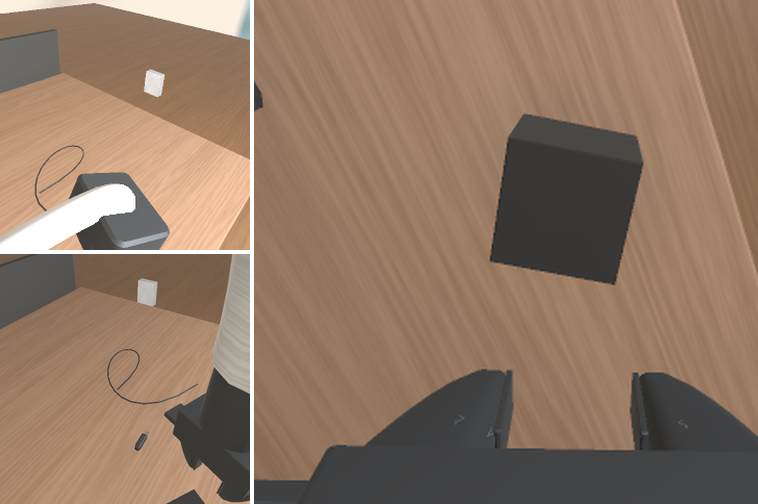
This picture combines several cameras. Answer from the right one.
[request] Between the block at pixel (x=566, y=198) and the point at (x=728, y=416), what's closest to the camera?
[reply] the point at (x=728, y=416)
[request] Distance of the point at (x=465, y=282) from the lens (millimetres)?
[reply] 347 mm
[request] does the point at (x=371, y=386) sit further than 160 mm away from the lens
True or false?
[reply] true
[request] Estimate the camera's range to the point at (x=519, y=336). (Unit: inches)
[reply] 14 in
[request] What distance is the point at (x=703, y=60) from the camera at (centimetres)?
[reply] 91 cm
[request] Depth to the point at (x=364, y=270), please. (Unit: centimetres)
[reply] 35 cm
